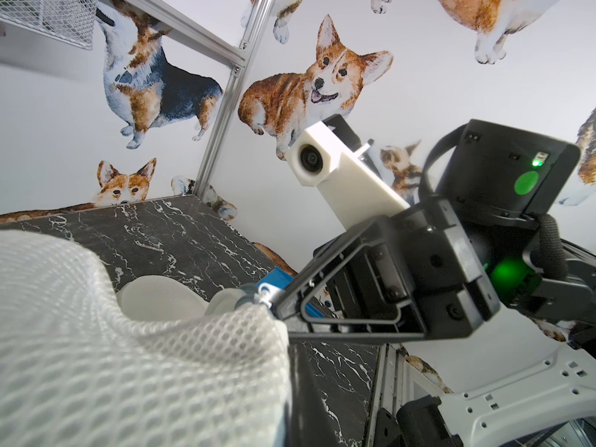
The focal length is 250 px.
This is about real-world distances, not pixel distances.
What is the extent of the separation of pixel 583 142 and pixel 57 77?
0.945 meters

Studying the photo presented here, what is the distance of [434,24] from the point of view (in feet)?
1.769

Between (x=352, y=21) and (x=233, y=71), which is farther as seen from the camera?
(x=233, y=71)

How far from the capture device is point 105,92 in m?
0.479

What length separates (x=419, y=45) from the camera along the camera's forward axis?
1.828 ft

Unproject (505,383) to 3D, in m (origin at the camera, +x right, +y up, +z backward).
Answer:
(0.293, -0.212, -0.372)

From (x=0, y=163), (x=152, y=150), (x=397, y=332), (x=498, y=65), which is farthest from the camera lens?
(x=152, y=150)

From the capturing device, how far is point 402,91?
1.928 ft

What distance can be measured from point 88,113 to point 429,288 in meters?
0.636

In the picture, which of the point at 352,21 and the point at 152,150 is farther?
the point at 152,150

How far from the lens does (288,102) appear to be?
0.701 meters

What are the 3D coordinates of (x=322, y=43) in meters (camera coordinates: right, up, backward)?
(0.061, 0.433, -0.637)

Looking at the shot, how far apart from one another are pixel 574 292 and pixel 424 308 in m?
0.182

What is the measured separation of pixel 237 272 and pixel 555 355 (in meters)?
0.580

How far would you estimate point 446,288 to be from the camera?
0.469ft

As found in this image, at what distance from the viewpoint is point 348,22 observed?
604mm

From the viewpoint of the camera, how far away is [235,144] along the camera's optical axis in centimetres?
79.5

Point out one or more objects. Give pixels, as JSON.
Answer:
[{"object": "laundry bag", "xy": [92, 328]}]
